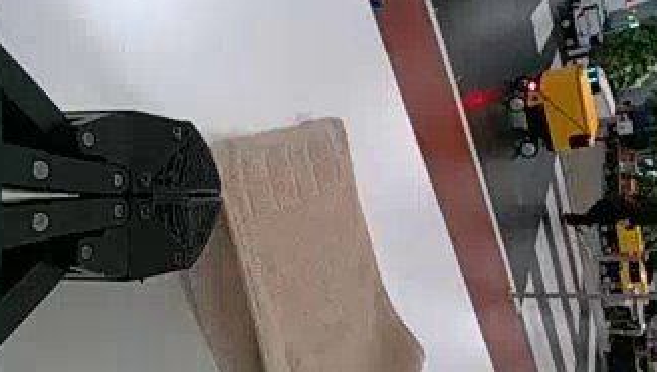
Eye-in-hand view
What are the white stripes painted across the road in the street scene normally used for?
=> Marking a pedestrian crossing.
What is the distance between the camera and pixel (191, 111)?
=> 13.1 inches
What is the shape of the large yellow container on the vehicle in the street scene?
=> The yellow container is box-shaped.
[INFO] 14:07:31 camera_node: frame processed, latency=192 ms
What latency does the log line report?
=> The log line reports a latency of 192 ms.
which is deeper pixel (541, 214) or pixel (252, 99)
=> pixel (541, 214)
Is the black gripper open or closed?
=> The black gripper is closed.
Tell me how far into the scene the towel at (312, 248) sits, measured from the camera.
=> 15.5 inches
